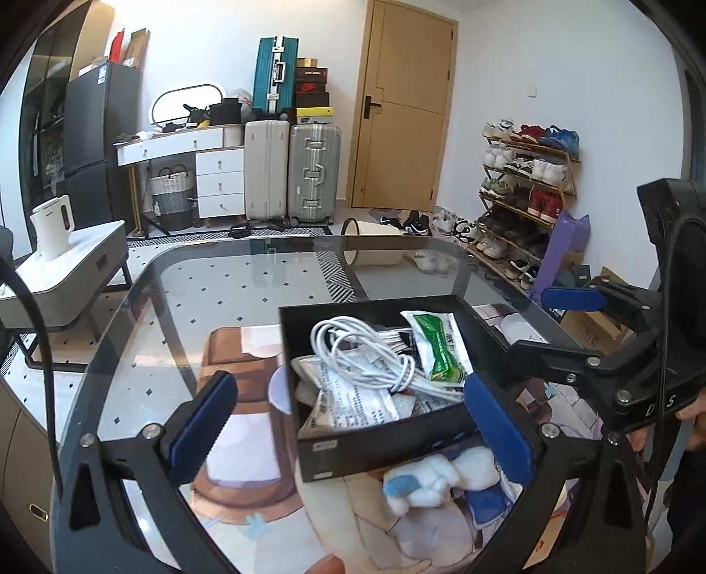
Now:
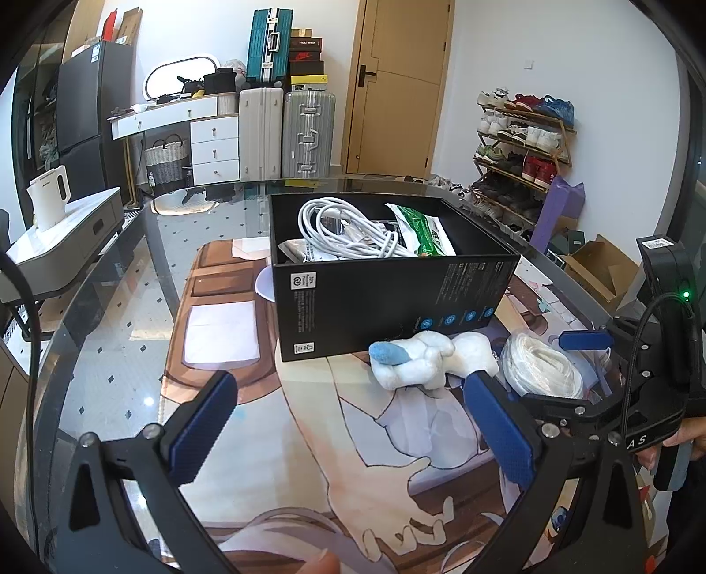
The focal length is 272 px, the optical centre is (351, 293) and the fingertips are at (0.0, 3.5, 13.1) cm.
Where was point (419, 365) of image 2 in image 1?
[428, 495]
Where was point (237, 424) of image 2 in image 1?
[263, 537]
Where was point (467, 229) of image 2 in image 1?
[479, 331]
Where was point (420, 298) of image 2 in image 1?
[431, 430]
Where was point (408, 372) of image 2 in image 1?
[418, 499]
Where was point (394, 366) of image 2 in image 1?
[405, 495]
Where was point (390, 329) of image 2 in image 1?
[403, 453]
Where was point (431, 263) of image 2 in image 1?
[443, 413]
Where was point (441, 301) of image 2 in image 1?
[452, 428]
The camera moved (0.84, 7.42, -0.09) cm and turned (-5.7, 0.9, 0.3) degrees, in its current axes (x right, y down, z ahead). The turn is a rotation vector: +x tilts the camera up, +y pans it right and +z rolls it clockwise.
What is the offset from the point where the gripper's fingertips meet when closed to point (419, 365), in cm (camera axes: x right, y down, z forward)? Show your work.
Match in image 1: (428, 495)
Lens distortion: too large to triangulate
Depth by eye ≈ 14.6 cm
Right of the camera ≈ 3.8 cm
Down from the camera ≈ 4.1 cm
Offset = (right, down, depth) − fingertips = (3.8, 4.1, 14.6) − (0.0, 3.5, 13.1) = (3.8, 0.6, 1.5) cm
Is that point where the fingertips would close? maybe
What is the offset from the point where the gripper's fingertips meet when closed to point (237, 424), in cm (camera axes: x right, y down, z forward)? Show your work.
Match in image 1: (263, 537)
Lens distortion: too large to triangulate
Depth by eye ≈ 13.1 cm
Right of the camera ≈ -6.5 cm
Down from the camera ≈ 7.4 cm
Offset = (right, down, depth) − fingertips = (-6.5, 7.4, 13.1) − (0.0, 3.5, 13.1) = (-6.5, 3.9, 0.0) cm
Is that point where the fingertips would close? no
